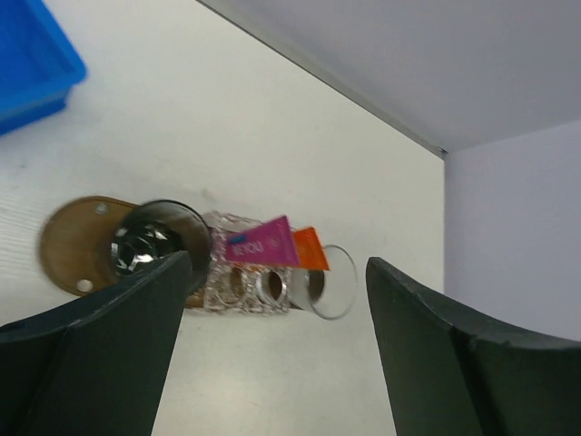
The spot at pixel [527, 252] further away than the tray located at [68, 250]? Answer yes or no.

Yes.

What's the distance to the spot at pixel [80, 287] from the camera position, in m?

About 0.335 metres.

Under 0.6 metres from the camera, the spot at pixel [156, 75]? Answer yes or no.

Yes.

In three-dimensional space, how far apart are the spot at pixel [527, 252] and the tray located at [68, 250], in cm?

About 81.4 centimetres.

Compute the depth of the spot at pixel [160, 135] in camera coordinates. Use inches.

About 16.9 inches.

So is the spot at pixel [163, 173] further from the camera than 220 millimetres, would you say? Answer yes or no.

Yes.

